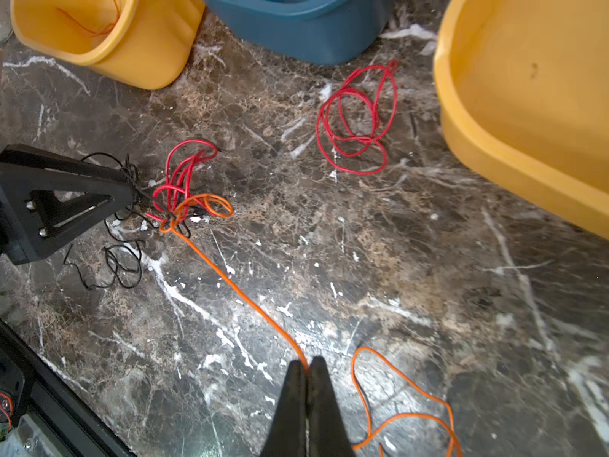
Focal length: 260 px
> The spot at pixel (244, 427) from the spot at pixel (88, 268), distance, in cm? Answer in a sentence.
The estimated distance from the spot at pixel (88, 268) to the spot at pixel (244, 427) is 22.7 centimeters.
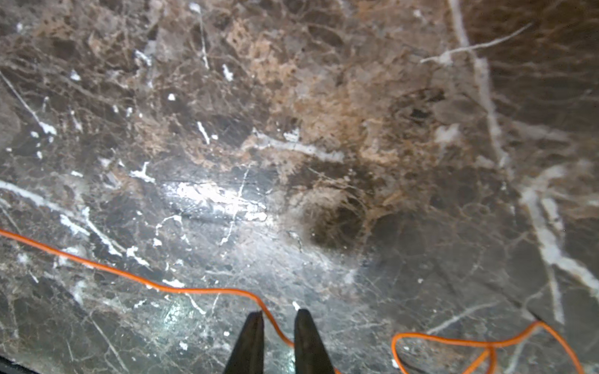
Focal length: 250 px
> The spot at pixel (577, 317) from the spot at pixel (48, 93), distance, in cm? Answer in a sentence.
The estimated distance from the spot at pixel (48, 93) to the spot at pixel (577, 317) is 26.7 centimeters.
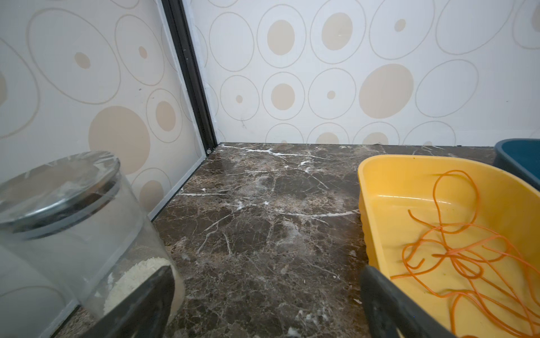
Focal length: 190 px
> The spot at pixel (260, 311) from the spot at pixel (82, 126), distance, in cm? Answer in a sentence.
The estimated distance from the spot at pixel (82, 126) to the spot at pixel (260, 311) is 31.7 centimeters.
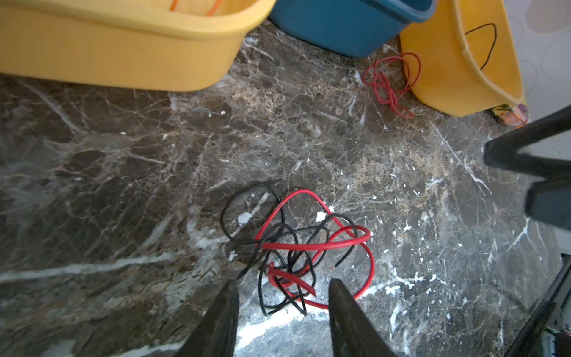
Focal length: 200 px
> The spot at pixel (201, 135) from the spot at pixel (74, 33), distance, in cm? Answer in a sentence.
The estimated distance from the spot at pixel (74, 33) to the spot at pixel (201, 135) is 6.8 centimeters.
